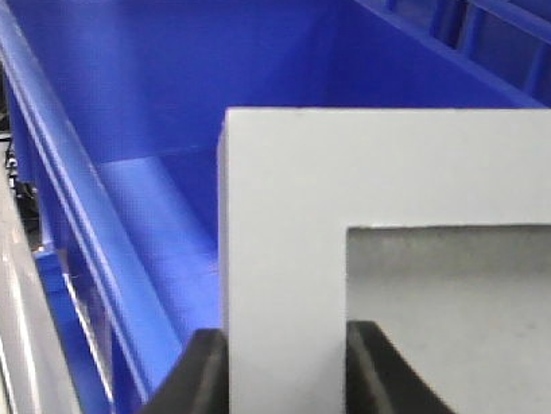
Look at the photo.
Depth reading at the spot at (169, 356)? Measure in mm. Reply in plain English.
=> Seen from the camera, the spot at (169, 356) lies at a depth of 250mm.
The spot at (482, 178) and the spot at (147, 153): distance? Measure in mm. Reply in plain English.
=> The spot at (482, 178) and the spot at (147, 153) are 564mm apart.
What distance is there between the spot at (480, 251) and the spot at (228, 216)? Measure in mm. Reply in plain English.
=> The Euclidean distance from the spot at (480, 251) to the spot at (228, 216) measures 50mm.
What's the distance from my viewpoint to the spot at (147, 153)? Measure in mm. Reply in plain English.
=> The depth of the spot at (147, 153) is 651mm.
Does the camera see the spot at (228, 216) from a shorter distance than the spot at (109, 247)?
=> Yes
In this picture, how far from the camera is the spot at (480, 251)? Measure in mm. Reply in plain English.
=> The distance between the camera and the spot at (480, 251) comes out to 126mm.
